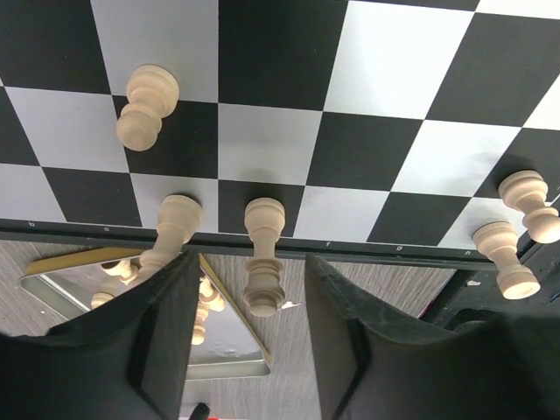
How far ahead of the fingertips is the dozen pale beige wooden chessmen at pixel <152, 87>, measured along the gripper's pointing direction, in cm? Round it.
2 centimetres
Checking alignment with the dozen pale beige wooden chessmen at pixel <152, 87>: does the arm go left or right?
left
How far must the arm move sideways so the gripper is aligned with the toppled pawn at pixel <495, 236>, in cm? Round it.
11 centimetres right
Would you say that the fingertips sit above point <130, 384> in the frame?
yes
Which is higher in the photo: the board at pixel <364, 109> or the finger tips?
the board at pixel <364, 109>
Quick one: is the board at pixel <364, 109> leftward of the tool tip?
no
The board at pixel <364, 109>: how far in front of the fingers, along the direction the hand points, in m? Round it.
0.03 metres
